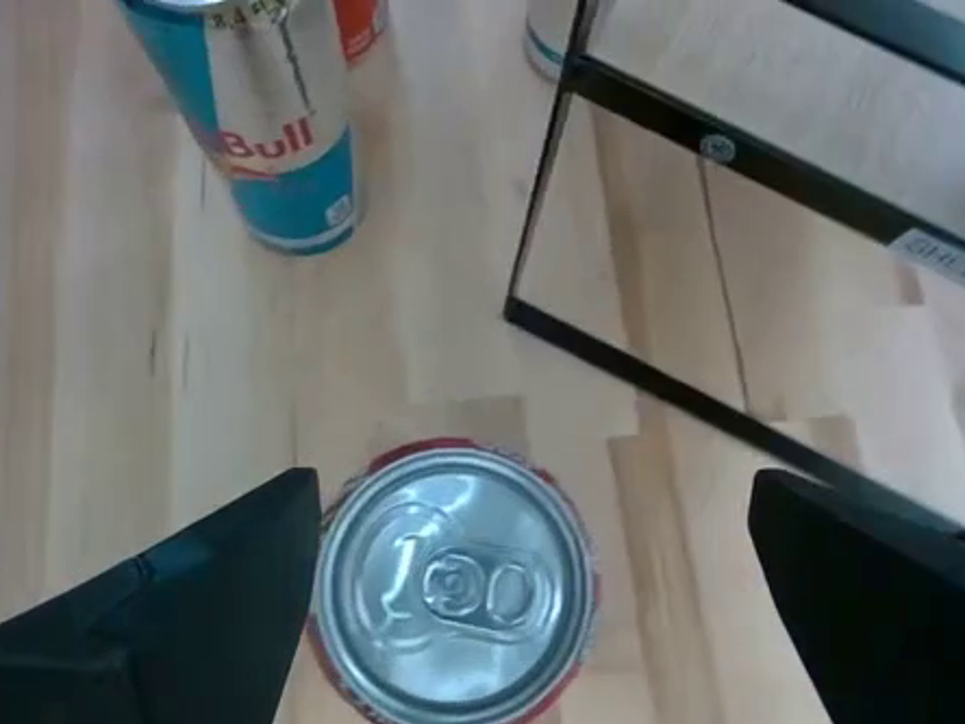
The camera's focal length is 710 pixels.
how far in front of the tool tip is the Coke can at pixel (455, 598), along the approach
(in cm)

1.8 centimeters.

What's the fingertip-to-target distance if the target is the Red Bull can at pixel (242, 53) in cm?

14.0 centimeters.

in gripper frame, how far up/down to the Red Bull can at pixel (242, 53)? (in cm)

Up by 7.2 centimeters.

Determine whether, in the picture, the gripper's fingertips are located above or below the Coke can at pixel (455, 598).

Above.

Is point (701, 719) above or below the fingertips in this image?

Below.

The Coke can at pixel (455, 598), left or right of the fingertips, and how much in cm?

Left by 1.7 centimeters.

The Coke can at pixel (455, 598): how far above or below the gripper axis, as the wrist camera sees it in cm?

Down by 3.1 centimeters.

